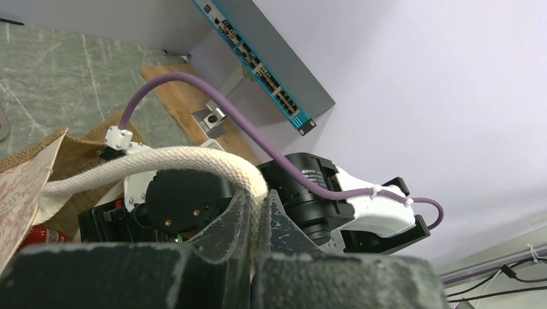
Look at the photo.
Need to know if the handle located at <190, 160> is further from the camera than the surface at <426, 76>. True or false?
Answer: false
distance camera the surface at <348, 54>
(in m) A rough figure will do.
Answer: Approximately 0.84 m.
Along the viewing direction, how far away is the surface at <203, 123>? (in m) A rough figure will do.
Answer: Depth: 0.89 m.
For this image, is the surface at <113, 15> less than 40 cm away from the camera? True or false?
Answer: false
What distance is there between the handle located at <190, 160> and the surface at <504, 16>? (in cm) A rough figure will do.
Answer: Straight line: 85 cm.
